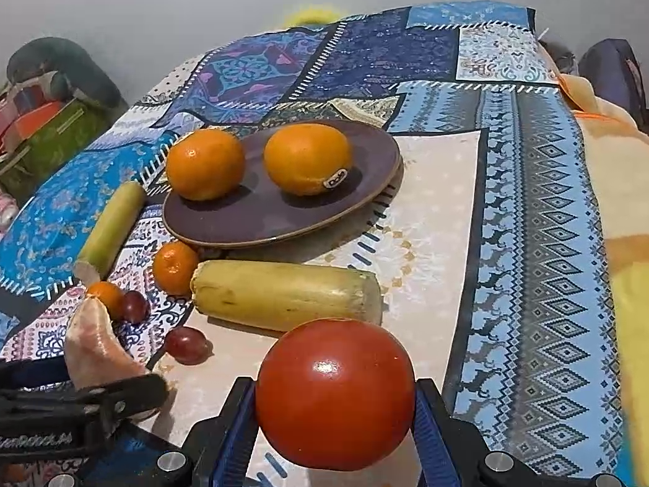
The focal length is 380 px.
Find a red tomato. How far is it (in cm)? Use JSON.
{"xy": [337, 381], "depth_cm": 10.0}
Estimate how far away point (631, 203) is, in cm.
20.0
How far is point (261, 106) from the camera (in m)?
0.45
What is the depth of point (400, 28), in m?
0.46
